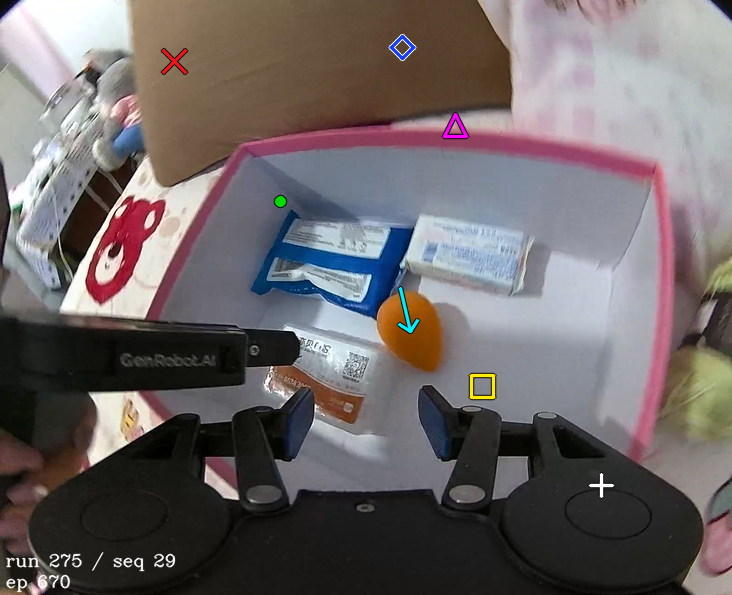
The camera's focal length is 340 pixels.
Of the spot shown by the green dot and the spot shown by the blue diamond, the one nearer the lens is the spot shown by the blue diamond.
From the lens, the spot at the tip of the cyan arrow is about 21.4 cm away.
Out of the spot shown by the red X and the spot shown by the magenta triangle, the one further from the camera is the spot shown by the red X.
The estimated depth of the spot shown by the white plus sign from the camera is 4.8 cm.
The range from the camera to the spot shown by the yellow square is 21.0 cm.
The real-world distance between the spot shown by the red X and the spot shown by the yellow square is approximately 52.5 cm.
